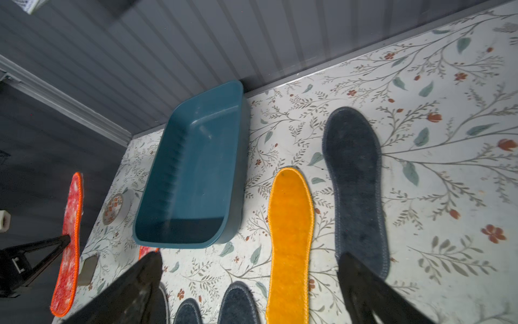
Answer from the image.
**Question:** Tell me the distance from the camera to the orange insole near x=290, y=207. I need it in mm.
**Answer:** about 308 mm

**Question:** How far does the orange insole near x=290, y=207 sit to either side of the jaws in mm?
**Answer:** 65 mm right

